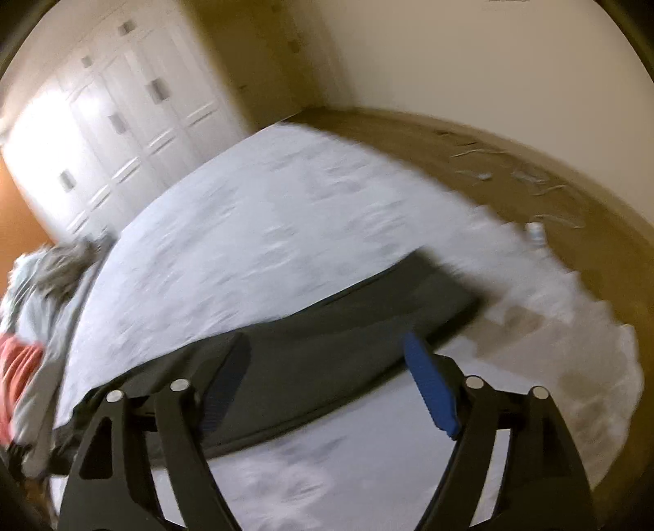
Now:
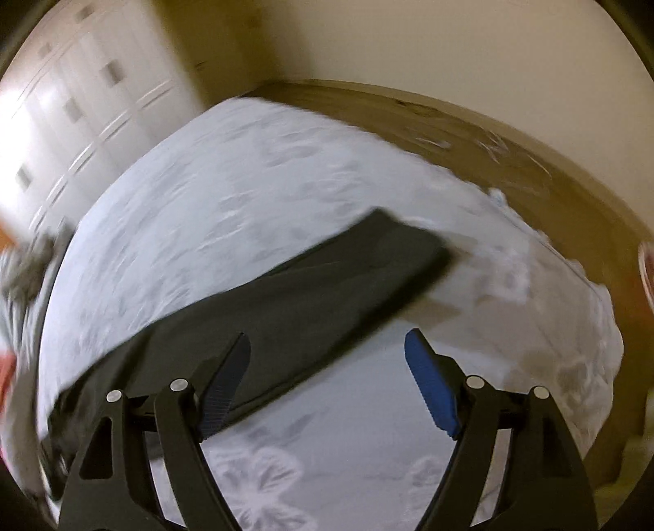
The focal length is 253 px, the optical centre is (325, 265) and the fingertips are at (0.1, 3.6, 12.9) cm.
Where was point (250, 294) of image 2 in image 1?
[292, 323]
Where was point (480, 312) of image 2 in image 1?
[507, 352]
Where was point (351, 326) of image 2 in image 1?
[385, 361]
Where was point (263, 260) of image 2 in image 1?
[307, 294]
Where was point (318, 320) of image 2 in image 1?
[355, 353]
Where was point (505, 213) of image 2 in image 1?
[538, 255]
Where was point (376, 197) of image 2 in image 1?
[417, 239]
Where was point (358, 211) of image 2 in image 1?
[399, 253]
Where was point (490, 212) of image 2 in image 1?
[524, 255]
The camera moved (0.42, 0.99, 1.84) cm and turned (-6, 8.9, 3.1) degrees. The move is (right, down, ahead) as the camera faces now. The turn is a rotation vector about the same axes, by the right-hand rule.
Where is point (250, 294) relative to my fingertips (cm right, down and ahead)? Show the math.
Match in image 1: (292, 323)
Lens distortion: small
Corrected for the turn = (292, 323) rotated by (6, -8.9, -3.1) degrees = (254, 300)
Parallax in y = 300 - 294 = 6 px, too small to triangulate
Depth by eye: about 24.0 cm
Right of the camera: about -7.4 cm
Down from the camera: about 2.8 cm
From the fingertips = (right, down, depth) - fingertips = (-7.4, 2.8, 24.0) - (0.1, 3.6, 12.9) = (-7.5, -0.8, 11.1) cm
Is that point where the fingertips would close? no
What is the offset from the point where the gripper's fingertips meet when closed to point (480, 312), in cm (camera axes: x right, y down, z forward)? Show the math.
Match in image 1: (507, 352)
Lens distortion: too large to triangulate
Depth by eye: about 16.9 cm
Right of the camera: about 12.1 cm
Down from the camera: about 3.7 cm
From the fingertips = (right, down, depth) - fingertips = (12.1, 3.7, 16.9) - (0.1, 3.6, 12.9) = (12.0, 0.1, 4.0) cm
Is that point where the fingertips would close? no
